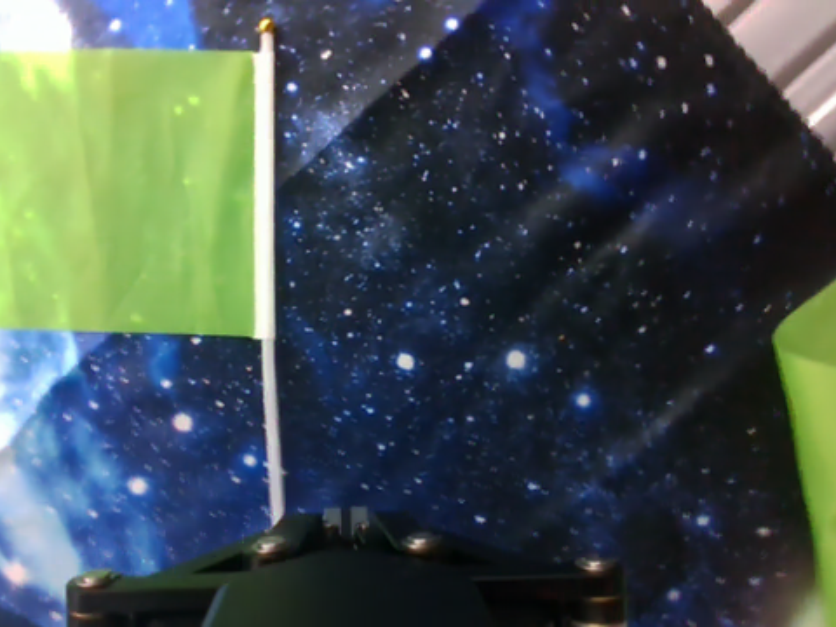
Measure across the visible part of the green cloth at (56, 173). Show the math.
Physical size ≈ 13.3 cm
Opposite edges: (55, 328), (57, 55)
Size in pixels = √((57 - 55)² + (328 - 55)²) = 273 px
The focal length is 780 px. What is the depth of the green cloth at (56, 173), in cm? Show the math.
Depth = focal length × physical size / size in pixels = 780 × 13.3 / 273 = 38.0 cm
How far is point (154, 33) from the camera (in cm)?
38.3
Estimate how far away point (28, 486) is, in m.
0.392
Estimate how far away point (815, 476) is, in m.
0.359
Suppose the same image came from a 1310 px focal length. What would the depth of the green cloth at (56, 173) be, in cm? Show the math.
Depth = focal length × physical size / size in pixels = 1310 × 13.3 / 273 = 63.8 cm
